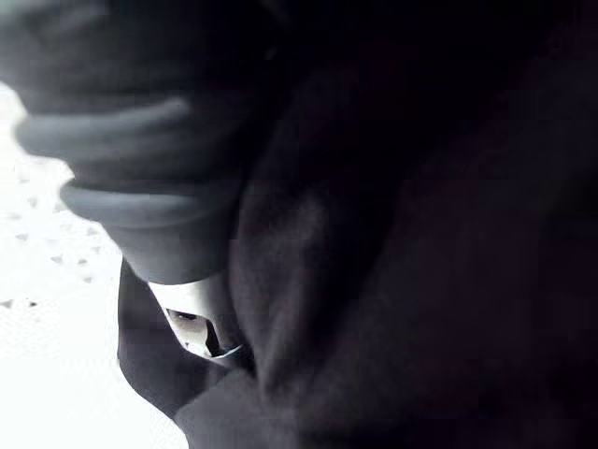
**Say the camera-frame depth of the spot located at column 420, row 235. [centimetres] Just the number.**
6

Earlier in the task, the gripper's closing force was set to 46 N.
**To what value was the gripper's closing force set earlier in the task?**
46 N

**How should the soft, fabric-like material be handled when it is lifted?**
Pinch a fold and lift gently

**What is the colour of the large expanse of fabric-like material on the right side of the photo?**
Very dark, nearly black

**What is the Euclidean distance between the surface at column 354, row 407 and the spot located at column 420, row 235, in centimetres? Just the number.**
4

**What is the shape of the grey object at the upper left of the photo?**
It is a rounded, ribbed form that tapers towards its lower end.

